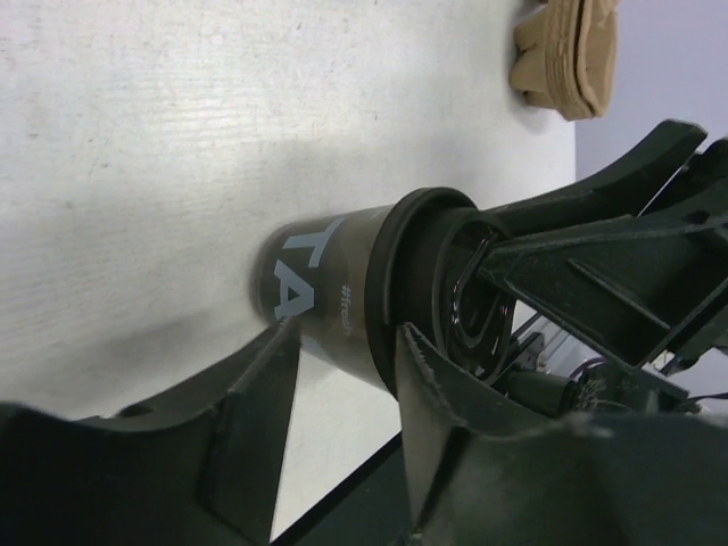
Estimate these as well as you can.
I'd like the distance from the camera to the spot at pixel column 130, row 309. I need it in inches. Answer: I'd estimate 7.1 inches.
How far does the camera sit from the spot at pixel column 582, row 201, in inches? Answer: Roughly 8.3 inches.
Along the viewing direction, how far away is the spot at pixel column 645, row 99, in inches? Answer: It's about 22.2 inches away.
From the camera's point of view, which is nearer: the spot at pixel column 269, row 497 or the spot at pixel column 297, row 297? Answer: Pretty sure it's the spot at pixel column 269, row 497.
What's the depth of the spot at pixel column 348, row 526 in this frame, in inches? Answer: 11.7 inches from the camera.
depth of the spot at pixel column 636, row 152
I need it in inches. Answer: About 8.5 inches from the camera.
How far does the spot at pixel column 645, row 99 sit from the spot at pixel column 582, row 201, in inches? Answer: Straight line: 18.8 inches.
